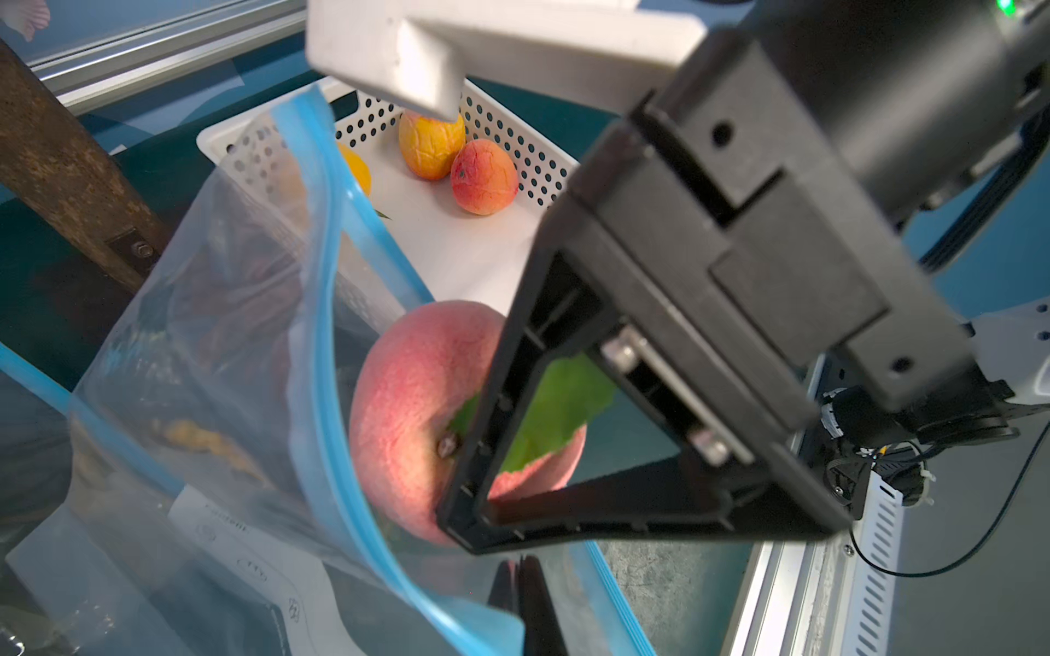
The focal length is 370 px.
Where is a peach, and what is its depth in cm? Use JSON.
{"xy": [483, 167], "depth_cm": 36.7}
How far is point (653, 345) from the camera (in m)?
0.06
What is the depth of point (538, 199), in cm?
42.6
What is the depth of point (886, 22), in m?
0.05
